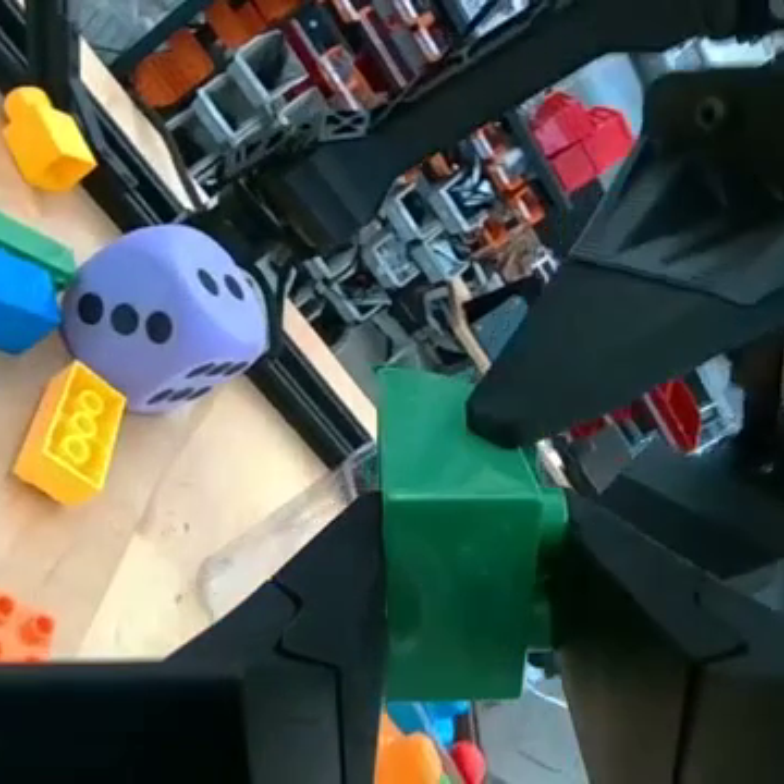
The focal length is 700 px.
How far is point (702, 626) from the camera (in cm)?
6.2
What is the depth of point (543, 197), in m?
2.142
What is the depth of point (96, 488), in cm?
30.9
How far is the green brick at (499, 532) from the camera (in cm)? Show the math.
Real span ≈ 2.4 cm
Endpoints: (383, 534), (568, 531)
Span in pixels = sqrt((568 - 383)^2 + (534 - 531)^2) = 185 px
Distance = focal length * real span / span in pixels = 700 * 2.4 / 185 = 9.1 cm
